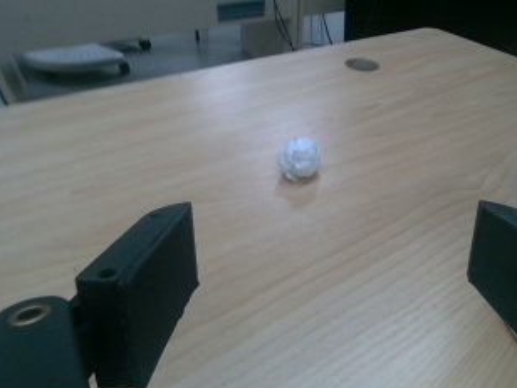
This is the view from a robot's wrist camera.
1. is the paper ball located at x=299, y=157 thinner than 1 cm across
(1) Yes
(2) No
(2)
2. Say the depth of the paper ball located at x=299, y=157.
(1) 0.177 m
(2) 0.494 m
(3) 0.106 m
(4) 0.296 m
(4)
